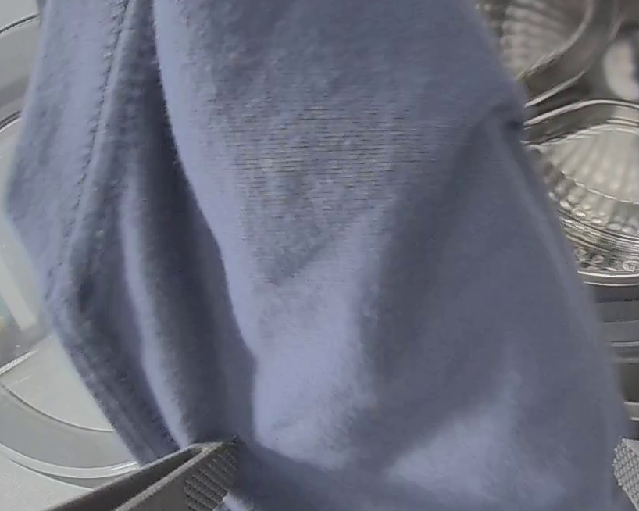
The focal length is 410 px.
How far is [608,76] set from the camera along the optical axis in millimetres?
369

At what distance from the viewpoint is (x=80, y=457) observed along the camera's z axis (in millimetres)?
311

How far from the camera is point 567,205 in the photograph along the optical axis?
48.5cm

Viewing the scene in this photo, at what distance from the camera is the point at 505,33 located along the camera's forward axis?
0.44m

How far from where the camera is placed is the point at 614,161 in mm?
415
